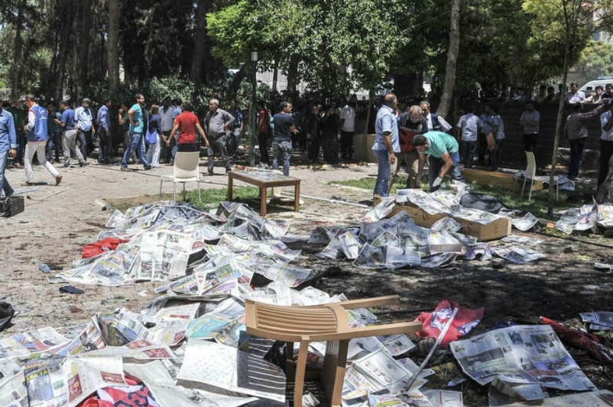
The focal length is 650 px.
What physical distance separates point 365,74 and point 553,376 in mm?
14145

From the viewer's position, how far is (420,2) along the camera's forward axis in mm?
19340

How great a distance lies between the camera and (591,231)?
8993 mm

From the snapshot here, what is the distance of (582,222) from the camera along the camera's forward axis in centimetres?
911

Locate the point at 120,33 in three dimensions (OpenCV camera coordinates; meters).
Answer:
(-7.58, -6.91, 26.15)

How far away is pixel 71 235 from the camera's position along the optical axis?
26.9 ft

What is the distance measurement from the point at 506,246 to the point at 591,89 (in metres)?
15.1

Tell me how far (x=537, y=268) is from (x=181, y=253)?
3784 mm

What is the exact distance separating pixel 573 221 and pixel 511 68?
445 inches

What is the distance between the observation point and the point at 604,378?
169 inches

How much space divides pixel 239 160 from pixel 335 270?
42.8 ft

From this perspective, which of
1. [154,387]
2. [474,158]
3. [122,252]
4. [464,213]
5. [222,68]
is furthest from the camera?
[222,68]

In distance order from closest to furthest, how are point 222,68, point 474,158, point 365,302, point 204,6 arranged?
point 365,302, point 474,158, point 204,6, point 222,68

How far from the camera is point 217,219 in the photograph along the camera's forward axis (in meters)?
8.26

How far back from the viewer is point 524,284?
6.45 meters

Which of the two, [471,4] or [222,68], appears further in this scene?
[222,68]

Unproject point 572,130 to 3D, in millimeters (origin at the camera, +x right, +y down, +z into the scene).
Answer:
(5834, -1607, 14652)

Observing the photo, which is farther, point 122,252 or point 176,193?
point 176,193

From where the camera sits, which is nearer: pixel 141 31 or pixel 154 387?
pixel 154 387

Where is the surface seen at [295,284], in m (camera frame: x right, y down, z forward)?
(-0.10, 0.73, 5.90)

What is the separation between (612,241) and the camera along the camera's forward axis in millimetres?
8576

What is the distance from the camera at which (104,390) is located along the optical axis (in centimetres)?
338

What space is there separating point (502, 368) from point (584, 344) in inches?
30.4
